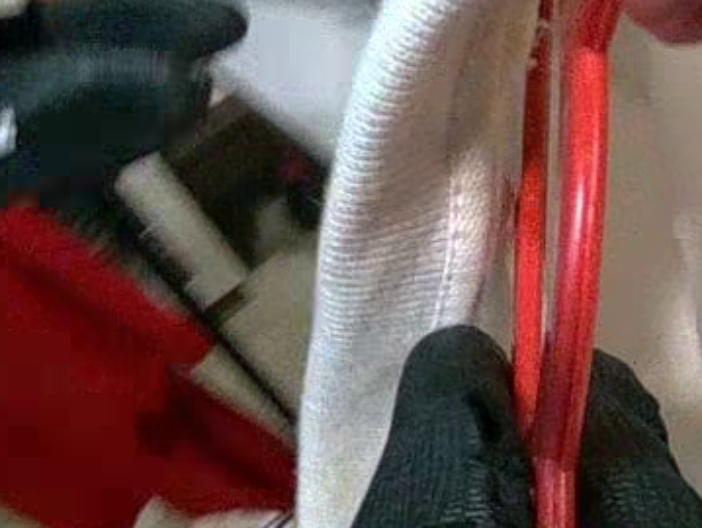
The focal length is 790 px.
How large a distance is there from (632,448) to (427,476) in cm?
1.9

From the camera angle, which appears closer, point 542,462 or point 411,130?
point 542,462

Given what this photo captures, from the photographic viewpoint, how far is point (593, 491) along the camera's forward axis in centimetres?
6.3

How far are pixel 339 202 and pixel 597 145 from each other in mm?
35

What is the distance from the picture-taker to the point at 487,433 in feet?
0.219

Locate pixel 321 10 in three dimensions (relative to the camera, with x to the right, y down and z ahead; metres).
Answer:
(-0.015, -0.142, 0.452)

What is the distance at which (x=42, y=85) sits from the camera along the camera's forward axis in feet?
0.595

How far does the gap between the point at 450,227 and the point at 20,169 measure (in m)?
0.125

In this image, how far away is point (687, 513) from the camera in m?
0.060

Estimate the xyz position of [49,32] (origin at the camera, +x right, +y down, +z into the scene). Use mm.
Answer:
(-83, -64, 231)

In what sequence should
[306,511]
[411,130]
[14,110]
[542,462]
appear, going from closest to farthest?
[542,462] → [411,130] → [306,511] → [14,110]

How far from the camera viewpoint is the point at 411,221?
0.315 ft

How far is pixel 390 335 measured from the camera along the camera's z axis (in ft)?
0.340

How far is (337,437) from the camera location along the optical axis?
0.109m

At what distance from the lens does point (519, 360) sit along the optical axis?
0.085 metres

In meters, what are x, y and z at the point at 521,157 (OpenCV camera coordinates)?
(0.022, -0.014, 0.099)

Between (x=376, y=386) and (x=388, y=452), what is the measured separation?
1.40 inches

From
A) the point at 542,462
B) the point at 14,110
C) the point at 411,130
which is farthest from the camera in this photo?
the point at 14,110

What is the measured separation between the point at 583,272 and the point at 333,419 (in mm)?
54

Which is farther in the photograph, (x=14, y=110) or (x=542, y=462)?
(x=14, y=110)

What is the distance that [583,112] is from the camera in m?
0.066
